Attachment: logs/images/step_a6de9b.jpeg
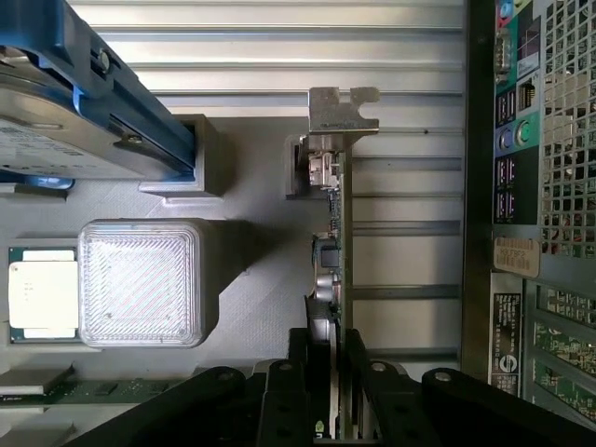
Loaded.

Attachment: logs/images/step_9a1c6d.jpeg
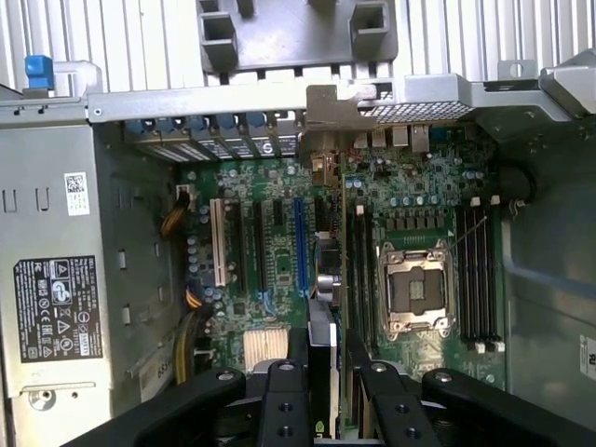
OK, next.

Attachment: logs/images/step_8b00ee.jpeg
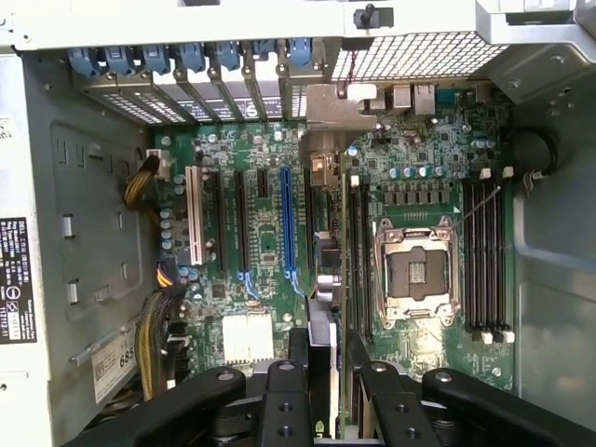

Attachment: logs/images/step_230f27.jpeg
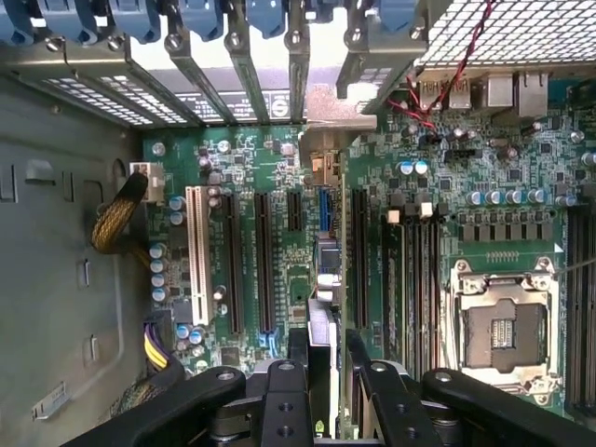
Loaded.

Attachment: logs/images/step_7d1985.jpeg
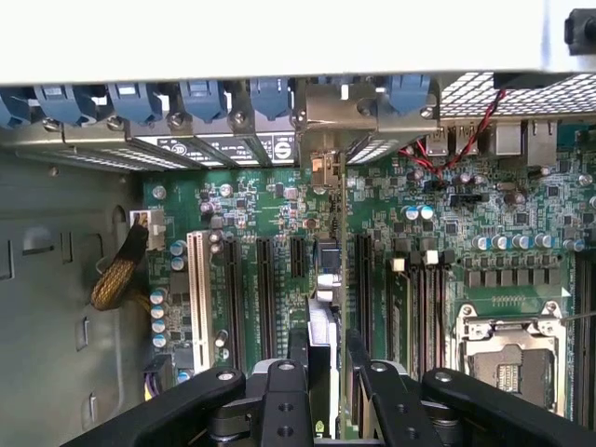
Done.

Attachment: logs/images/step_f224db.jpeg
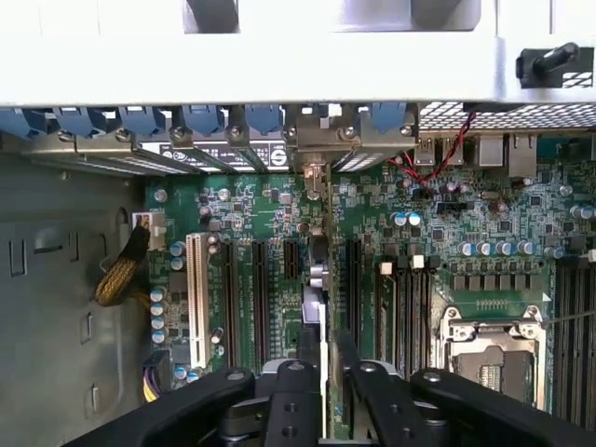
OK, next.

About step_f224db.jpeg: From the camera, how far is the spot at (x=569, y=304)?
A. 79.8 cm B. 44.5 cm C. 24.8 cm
C
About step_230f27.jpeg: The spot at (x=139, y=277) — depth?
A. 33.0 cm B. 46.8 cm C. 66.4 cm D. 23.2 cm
D
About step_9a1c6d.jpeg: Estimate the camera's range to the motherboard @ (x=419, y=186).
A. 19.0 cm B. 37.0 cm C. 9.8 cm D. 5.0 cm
B
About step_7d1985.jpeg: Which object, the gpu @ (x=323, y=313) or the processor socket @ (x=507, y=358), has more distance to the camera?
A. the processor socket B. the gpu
A
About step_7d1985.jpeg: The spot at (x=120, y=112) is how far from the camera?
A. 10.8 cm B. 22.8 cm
A
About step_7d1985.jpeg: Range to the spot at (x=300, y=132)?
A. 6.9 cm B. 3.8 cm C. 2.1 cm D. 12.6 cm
D
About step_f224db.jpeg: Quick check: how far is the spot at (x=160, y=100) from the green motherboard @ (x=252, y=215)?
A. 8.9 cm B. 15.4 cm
B
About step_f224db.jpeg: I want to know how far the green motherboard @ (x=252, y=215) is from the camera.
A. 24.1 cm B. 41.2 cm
A
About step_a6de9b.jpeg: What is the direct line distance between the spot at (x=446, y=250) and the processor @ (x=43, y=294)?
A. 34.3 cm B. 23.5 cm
B
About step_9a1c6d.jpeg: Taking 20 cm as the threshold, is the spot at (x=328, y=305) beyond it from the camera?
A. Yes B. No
B
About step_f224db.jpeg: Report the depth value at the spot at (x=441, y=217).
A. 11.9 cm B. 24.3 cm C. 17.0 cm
B
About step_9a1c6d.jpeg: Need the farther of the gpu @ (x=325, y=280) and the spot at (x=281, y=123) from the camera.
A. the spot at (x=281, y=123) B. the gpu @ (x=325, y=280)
A
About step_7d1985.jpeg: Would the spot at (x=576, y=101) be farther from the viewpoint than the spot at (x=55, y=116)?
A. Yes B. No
A
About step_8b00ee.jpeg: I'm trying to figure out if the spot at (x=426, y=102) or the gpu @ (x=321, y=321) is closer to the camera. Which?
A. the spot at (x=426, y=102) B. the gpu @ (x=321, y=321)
B
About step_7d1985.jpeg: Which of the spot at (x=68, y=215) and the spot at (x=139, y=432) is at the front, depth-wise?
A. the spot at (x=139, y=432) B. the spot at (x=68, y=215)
A
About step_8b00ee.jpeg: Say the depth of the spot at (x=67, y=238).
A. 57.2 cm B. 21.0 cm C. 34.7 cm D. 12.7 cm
B
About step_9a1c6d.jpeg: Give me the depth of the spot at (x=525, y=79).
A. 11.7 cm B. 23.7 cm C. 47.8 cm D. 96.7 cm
B
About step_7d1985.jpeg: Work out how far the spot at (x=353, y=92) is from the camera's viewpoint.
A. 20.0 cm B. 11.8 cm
B
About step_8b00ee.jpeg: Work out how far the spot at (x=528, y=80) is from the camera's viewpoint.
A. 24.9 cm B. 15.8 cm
A
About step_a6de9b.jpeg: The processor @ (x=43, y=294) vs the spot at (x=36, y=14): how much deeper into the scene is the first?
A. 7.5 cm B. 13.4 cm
B
